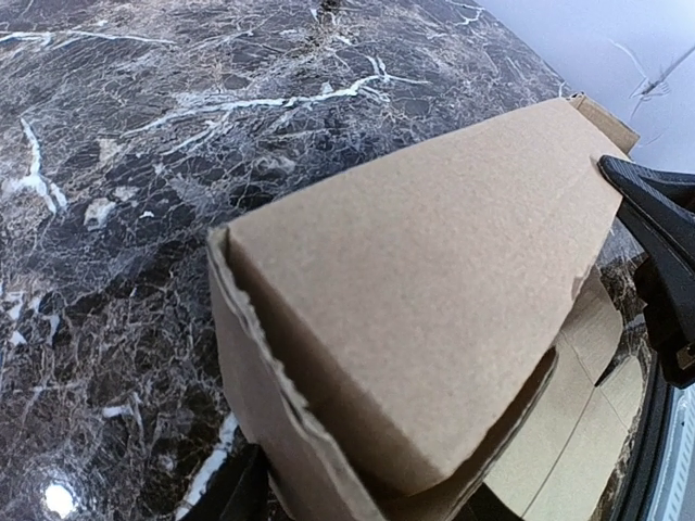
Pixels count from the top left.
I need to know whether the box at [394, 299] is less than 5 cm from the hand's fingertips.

no

